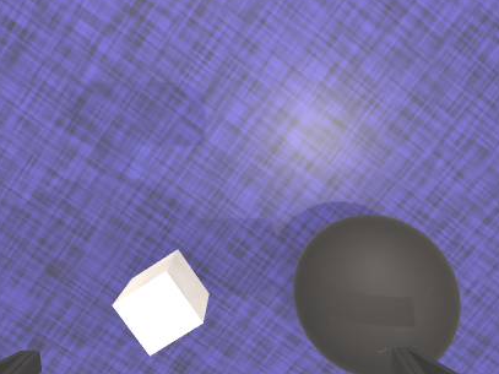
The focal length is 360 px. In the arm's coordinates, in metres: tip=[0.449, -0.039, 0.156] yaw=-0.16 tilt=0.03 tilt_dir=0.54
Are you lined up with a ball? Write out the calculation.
Ball: pixel (375, 294)
Going straight down, the gripper lands at: (228, 244)
Error right in the image ≈ 0.053 m
Error up in the image ≈ 0.002 m
Image right, in the arm's axes = (cos(yaw), sin(yaw)) = (cos(-0.16), sin(-0.16)) = (0.987, -0.159)
Image up, in the arm's axes = (-sin(yaw), cos(yaw)) = (0.159, 0.987)
Move = error right * image right + error up * image up = 0.053 * (0.987, -0.159) + 0.002 * (0.159, 0.987) = (0.053, -0.006) m
New position = tip + move = (0.449, -0.039) + (0.053, -0.006) = (0.502, -0.045) m
Distance to move = sqrt(0.053^2 + (-0.006)^2) = 0.053 m
Lined up (within 0.02 m)? 0.053 >= 0.02, so no
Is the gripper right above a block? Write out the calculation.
Block: pixel (163, 303)
Going straight down, the gripper lands at: (228, 244)
Error right in the image ≈ -0.028 m
Error up in the image ≈ -0.017 m
Image right, in the arm's axes = (cos(yaw), sin(yaw)) = (cos(-0.16), sin(-0.16)) = (0.987, -0.159)
Image up, in the arm's axes = (-sin(yaw), cos(yaw)) = (0.159, 0.987)
Move = error right * image right + error up * image up = -0.028 * (0.987, -0.159) + (-0.017) * (0.159, 0.987) = (-0.030, -0.012) m
New position = tip + move = (0.449, -0.039) + (-0.030, -0.012) = (0.419, -0.051) m
Distance to move = sqrt((-0.030)^2 + (-0.012)^2) = 0.032 m
Lined up (within 0.02 m)? 0.032 >= 0.02, so no
